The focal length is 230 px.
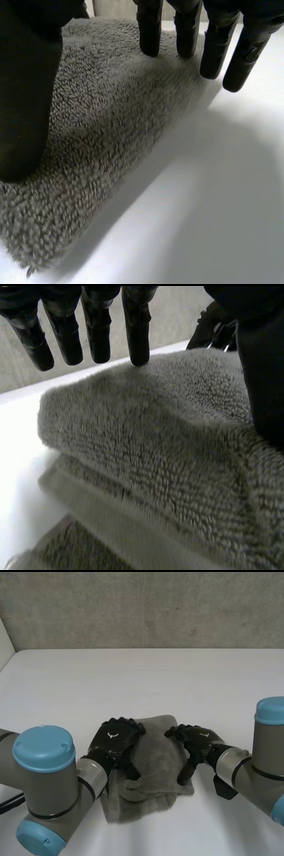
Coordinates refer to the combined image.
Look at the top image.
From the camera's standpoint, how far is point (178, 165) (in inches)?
7.97

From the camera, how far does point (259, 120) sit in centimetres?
24.2

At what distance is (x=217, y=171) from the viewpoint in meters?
0.19

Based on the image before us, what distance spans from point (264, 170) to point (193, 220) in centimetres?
7.7

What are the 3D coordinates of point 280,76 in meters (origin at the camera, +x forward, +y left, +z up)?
(0.318, -0.191, 0.090)

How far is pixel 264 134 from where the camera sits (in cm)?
22.5

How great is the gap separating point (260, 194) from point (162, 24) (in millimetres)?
613

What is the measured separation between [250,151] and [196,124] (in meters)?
0.06

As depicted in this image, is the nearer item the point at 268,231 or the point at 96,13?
the point at 268,231

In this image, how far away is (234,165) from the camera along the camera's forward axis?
0.649 feet

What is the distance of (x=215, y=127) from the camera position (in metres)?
0.24

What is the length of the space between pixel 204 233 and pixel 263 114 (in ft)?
0.52

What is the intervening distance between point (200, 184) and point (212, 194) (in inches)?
0.47

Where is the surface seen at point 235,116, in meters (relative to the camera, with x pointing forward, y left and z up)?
(0.249, -0.100, 0.028)

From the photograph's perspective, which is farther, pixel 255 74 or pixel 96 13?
pixel 96 13

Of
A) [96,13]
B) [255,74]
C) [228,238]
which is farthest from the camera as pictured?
[96,13]

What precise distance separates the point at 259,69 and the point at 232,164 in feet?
0.70

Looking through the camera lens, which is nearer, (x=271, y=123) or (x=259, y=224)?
(x=259, y=224)

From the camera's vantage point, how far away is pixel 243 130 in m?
0.23

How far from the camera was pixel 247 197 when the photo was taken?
0.17 metres

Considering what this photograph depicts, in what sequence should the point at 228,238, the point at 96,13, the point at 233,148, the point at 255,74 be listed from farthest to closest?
the point at 96,13 > the point at 255,74 > the point at 233,148 > the point at 228,238

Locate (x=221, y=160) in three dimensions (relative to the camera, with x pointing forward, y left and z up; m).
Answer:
(0.203, -0.069, -0.016)

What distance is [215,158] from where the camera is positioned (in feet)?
0.67
